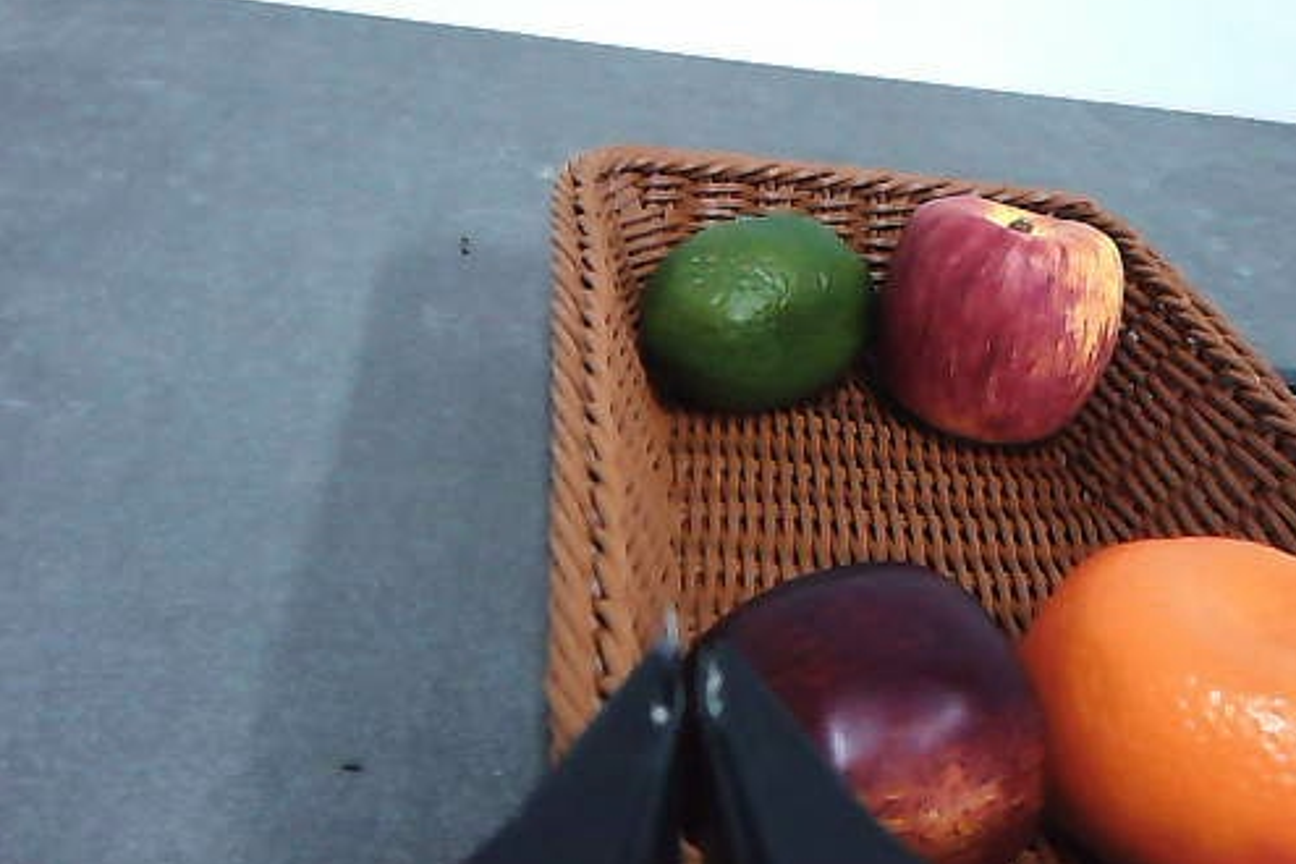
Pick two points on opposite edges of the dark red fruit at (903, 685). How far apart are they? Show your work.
Real size ≈ 5.9 cm
Edges: (802, 576), (1036, 829)
Size in the image = √((1036 − 802)² + (829 − 576)²) = 345 px
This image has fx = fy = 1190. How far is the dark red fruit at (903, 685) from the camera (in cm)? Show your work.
Depth = focal length × real size / size in the image = 1190 × 5.9 / 345 = 20.4 cm
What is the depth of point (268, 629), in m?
0.281
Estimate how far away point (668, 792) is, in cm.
10.0
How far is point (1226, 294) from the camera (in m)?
0.533
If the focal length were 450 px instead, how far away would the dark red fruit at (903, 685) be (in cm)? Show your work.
Depth = focal length × real size / size in the image = 450 × 5.9 / 345 = 7.7 cm
